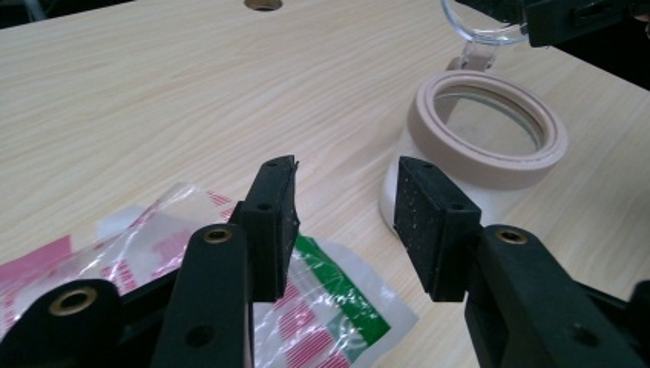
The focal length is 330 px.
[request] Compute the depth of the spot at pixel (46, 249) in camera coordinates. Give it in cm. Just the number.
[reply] 17.2
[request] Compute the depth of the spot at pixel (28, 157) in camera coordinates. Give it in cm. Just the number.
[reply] 24.2
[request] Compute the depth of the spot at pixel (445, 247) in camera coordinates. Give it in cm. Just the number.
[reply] 7.9
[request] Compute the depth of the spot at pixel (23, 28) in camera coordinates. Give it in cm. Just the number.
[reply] 34.5
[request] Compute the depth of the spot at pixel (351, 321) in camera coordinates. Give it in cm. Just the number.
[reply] 14.1
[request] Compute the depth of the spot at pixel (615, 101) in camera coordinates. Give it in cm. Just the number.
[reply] 36.4
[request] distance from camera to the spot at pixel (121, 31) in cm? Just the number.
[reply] 35.9
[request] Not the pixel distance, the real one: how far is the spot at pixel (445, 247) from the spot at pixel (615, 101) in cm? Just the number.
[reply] 42.1
